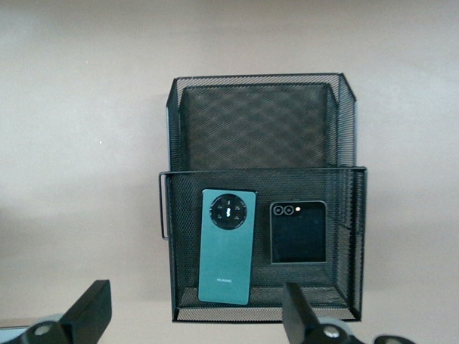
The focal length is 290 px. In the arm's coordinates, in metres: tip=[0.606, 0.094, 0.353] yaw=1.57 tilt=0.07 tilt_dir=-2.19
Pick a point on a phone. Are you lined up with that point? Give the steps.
Phone: pixel (227, 209)
Spot straight below the gripper: (219, 216)
Gap right in the picture: about 0.012 m
Gap up in the picture: about 0.008 m
Picture right, in the arm's axes = (cos(yaw), sin(yaw)) = (cos(1.57), sin(1.57)) = (0.001, 1.000)
Picture up, in the arm's axes = (-sin(yaw), cos(yaw)) = (-1.000, 0.001)
Move = gap right * picture right + gap up * picture up = 0.012 * (0.001, 1.000) + 0.008 * (-1.000, 0.001) = (-0.008, 0.012) m
Goal = tip + move = (0.606, 0.094) + (-0.008, 0.012) = (0.598, 0.106) m
Length of the move = sqrt((-0.008)^2 + 0.012^2) = 0.014 m
Lined up (within 0.02 m)? 0.014 < 0.02, so yes
